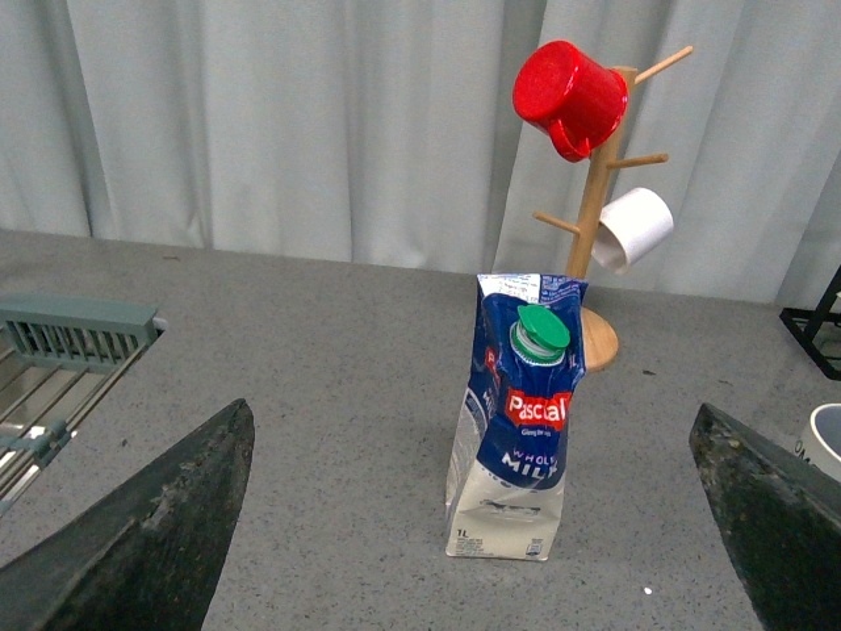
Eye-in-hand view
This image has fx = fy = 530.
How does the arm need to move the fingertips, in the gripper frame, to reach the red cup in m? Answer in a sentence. Move 0.108 m to the right, 0.016 m up and 0.360 m forward.
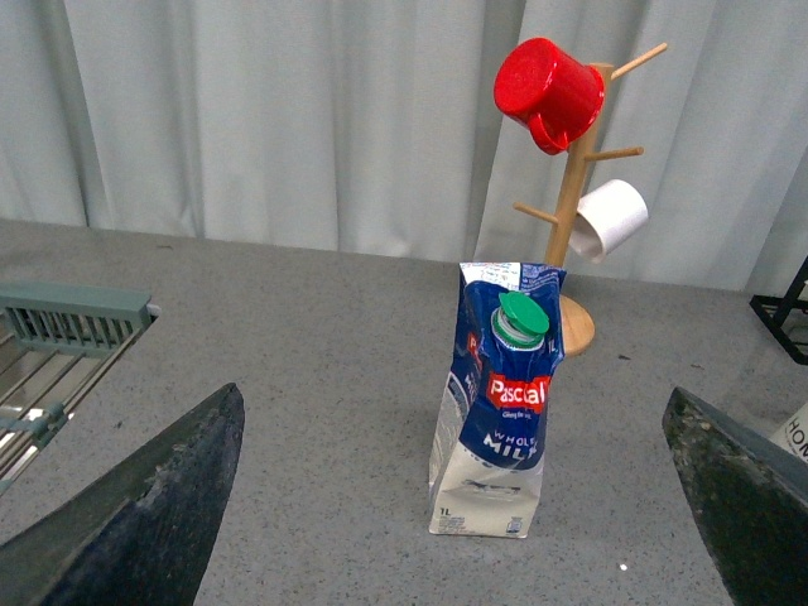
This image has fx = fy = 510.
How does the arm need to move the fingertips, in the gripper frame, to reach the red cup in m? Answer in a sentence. Move 0.110 m to the right, 0.016 m up and 0.361 m forward.
